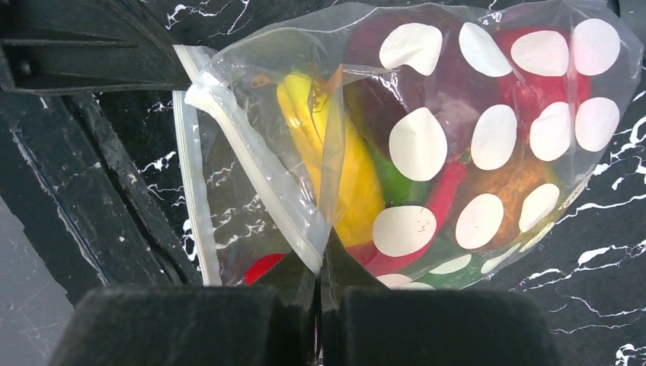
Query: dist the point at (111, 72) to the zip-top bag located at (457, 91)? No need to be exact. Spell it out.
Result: seventeen centimetres
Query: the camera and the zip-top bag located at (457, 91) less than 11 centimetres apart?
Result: no
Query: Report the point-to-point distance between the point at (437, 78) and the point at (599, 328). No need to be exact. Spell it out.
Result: thirty-one centimetres
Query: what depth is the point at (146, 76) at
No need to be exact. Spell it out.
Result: seventeen centimetres
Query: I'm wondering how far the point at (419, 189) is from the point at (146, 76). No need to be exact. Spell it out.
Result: fifteen centimetres
